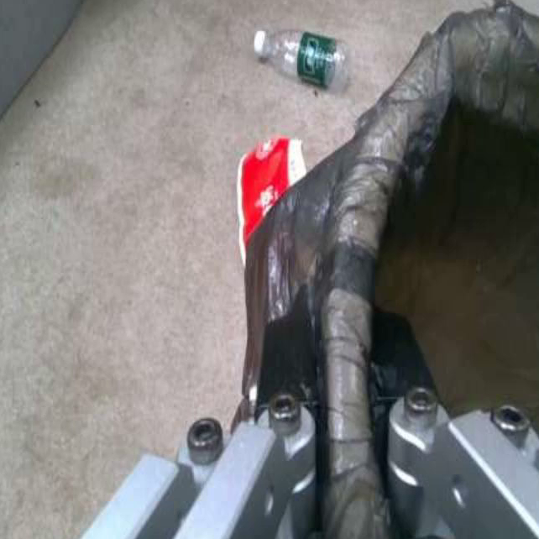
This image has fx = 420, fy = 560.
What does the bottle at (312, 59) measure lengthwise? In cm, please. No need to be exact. 18
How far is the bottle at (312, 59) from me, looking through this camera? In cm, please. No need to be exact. 72
